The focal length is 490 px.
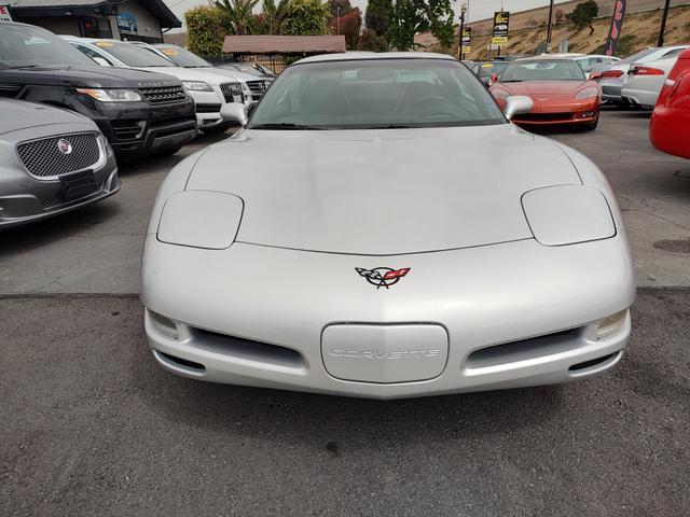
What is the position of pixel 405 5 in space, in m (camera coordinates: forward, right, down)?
(42.62, 5.32, -22.09)

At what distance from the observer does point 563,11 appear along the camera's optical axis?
245ft

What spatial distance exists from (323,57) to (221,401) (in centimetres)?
235

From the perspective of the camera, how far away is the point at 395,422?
1730mm

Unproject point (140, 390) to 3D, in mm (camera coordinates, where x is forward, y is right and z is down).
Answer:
(1944, -814, 526)

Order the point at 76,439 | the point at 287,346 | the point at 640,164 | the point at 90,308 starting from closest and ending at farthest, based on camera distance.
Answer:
the point at 287,346, the point at 76,439, the point at 90,308, the point at 640,164

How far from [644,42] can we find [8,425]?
60.3m

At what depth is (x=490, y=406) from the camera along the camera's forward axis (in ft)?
5.90

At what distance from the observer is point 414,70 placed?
293 centimetres

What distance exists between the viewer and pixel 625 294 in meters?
1.51

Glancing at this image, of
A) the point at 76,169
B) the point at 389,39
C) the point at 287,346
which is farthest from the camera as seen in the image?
the point at 389,39

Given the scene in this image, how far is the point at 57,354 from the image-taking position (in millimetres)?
2213

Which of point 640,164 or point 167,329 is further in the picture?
point 640,164

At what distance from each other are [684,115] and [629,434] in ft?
11.2

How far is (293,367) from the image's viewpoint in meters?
1.46

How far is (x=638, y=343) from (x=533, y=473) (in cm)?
104

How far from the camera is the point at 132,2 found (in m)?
22.9

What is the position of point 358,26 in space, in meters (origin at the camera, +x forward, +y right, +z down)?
(79.25, 2.19, -37.75)

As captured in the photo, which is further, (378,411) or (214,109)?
(214,109)

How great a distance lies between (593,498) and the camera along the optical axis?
1.42m

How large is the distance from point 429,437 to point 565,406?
55 centimetres

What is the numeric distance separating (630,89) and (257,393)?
916cm
